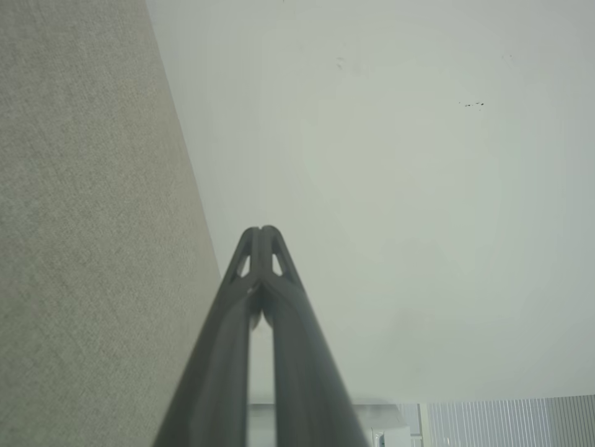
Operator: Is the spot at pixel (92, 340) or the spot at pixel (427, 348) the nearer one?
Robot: spot at pixel (92, 340)
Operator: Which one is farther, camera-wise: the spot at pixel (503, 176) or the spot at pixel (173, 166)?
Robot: spot at pixel (503, 176)
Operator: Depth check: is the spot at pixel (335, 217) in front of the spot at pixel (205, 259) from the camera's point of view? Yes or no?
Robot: no
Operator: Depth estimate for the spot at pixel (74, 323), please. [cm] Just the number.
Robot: 17.7
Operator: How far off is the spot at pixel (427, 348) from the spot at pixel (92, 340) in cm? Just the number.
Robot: 90.9
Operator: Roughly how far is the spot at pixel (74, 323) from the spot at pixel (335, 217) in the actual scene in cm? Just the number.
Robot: 57.2
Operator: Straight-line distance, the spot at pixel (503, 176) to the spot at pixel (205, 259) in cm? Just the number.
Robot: 59.1
